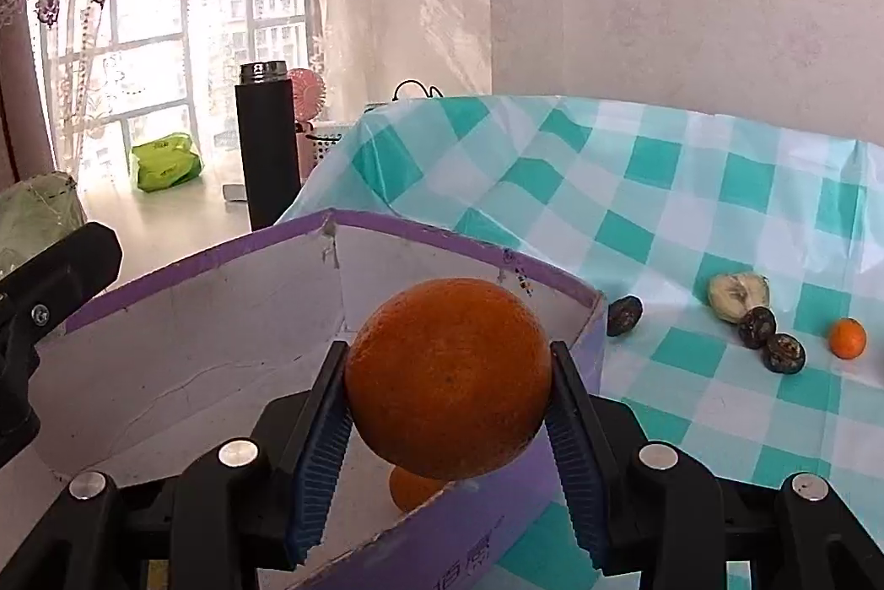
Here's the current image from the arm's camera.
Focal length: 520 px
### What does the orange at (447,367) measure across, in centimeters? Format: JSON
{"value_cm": 4.2}

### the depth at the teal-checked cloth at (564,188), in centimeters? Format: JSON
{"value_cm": 53.2}

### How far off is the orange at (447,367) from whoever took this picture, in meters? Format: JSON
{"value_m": 0.097}

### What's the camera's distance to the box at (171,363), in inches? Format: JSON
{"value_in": 13.3}

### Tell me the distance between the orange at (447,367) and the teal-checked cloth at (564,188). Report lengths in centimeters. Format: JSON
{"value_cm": 45.7}

